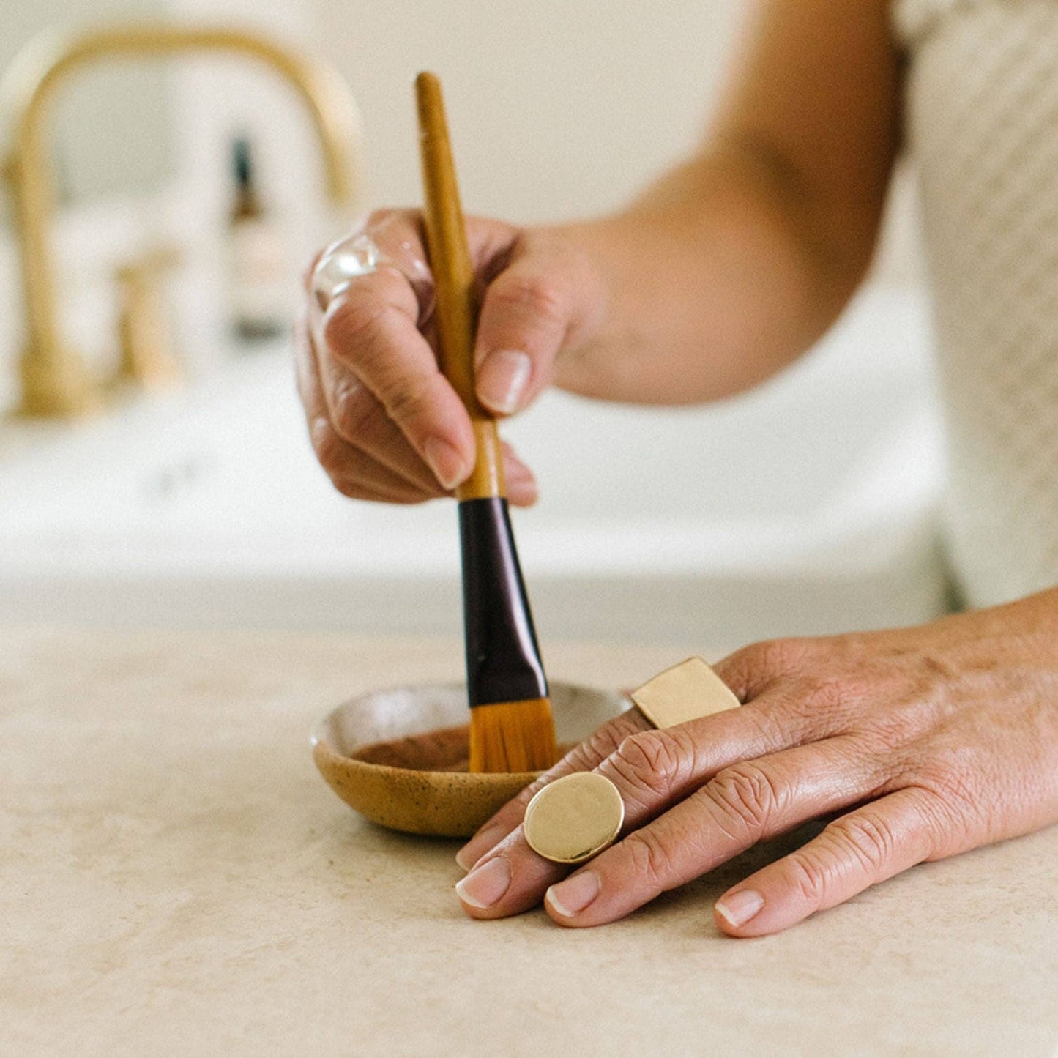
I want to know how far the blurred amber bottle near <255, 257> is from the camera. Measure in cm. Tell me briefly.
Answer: Roughly 125.2 cm.
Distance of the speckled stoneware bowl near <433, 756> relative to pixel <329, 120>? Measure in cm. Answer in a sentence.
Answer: It's about 48.0 cm.
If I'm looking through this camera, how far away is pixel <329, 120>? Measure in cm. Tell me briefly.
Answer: Depth: 93.4 cm.
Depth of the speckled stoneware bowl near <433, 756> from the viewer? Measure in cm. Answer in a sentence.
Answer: I'd estimate 50.9 cm.
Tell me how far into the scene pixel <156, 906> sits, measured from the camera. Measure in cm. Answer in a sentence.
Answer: That's 45.9 cm.
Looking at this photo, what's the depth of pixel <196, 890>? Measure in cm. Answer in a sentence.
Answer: Its depth is about 46.5 cm.
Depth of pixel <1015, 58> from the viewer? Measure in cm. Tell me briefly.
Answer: About 64.8 cm.
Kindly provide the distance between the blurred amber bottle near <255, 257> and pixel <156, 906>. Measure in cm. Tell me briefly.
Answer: roughly 82.7 cm
